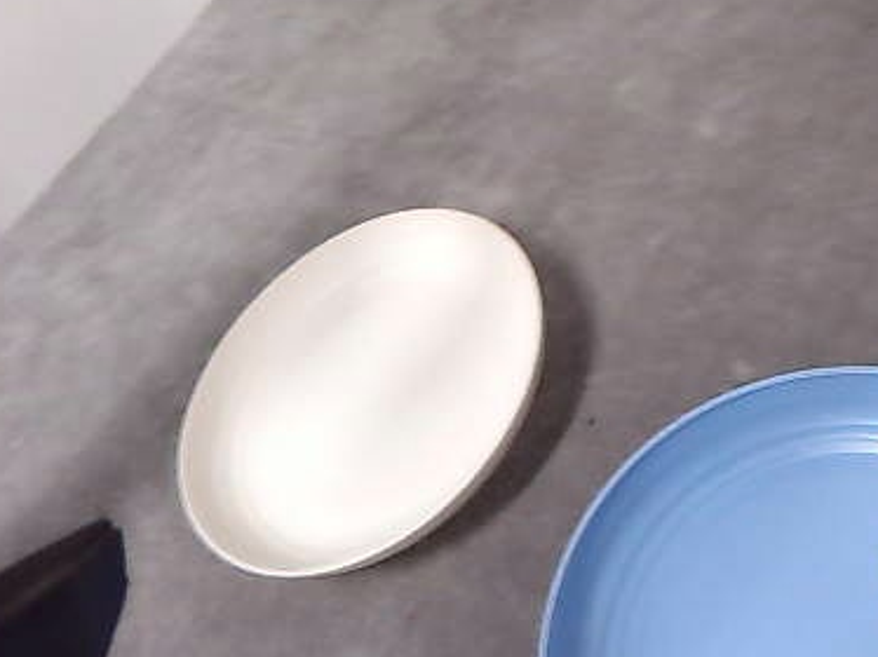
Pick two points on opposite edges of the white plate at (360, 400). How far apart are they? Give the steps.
Actual size ≈ 19.5 cm
Edge pixels: (210, 548), (516, 243)
Size in the image = √((516 − 210)² + (548 − 243)²) = 432 px
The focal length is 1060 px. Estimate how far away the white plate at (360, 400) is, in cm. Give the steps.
Distance from the camera = focal length × actual size / size in the image = 1060 × 19.5 / 432 = 47.8 cm
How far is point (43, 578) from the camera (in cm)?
10.5
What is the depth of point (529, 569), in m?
0.42
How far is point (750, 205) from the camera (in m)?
0.48
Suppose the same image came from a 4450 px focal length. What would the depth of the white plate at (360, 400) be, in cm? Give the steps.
Distance from the camera = focal length × actual size / size in the image = 4450 × 19.5 / 432 = 200.9 cm
